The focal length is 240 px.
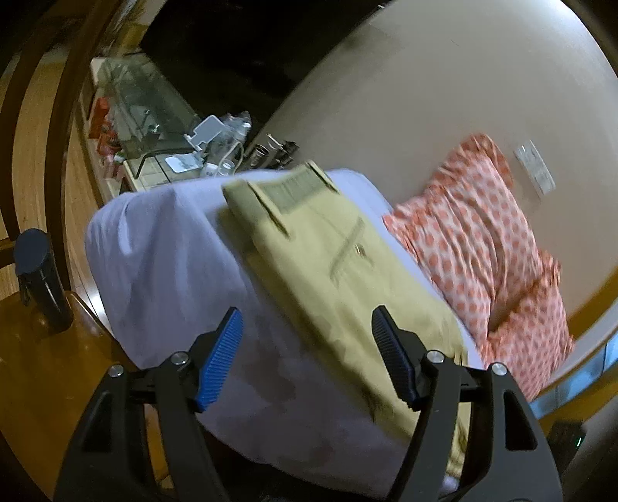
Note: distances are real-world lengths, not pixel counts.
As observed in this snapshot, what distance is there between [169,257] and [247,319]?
0.075 metres

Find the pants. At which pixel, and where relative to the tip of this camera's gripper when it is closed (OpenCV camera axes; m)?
(340, 278), offset (0.025, -0.015, 0.049)

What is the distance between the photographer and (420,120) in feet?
1.832

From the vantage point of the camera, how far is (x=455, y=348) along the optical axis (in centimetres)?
30.7

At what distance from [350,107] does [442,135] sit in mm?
291

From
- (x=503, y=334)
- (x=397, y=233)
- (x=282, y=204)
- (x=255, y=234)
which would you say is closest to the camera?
(x=255, y=234)

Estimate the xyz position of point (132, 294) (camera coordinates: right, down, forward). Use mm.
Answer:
(-168, 40, 179)

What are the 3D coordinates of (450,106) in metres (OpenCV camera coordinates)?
(0.418, -0.428, 0.504)

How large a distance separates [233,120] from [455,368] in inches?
26.06

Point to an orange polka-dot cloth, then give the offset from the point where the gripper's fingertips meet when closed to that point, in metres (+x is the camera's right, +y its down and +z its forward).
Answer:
(487, 239), offset (0.463, -0.068, 0.353)

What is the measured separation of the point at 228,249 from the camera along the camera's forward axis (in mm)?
148

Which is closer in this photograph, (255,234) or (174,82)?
(255,234)

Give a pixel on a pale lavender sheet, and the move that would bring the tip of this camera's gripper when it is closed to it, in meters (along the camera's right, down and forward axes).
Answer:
(162,263), offset (-0.111, -0.027, 0.027)

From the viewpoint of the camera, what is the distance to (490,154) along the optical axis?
0.485 meters

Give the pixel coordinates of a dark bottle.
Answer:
(39, 278)

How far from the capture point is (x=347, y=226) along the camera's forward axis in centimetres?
23.8

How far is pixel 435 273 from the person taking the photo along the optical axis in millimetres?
465

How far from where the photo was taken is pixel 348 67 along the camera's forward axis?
0.576 meters

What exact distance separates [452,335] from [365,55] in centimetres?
79.1

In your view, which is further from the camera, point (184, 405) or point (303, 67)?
point (303, 67)

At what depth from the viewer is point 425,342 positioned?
0.714ft
